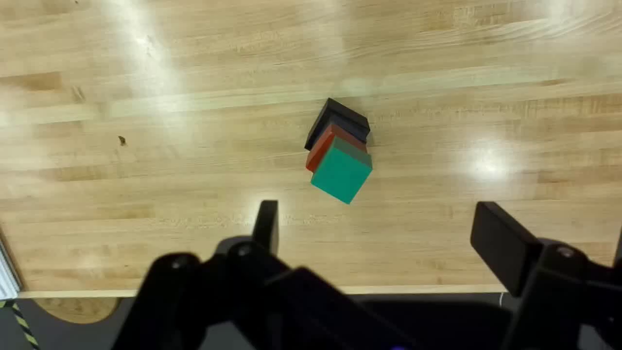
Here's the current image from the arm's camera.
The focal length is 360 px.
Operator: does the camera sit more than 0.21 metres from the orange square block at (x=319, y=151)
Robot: yes
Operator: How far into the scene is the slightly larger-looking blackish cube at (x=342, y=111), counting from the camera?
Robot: about 0.489 metres
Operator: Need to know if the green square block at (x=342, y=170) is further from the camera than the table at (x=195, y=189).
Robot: no
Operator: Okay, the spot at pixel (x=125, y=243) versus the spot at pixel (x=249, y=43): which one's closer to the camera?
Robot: the spot at pixel (x=249, y=43)
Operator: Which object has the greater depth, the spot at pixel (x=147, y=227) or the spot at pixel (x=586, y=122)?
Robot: the spot at pixel (x=147, y=227)
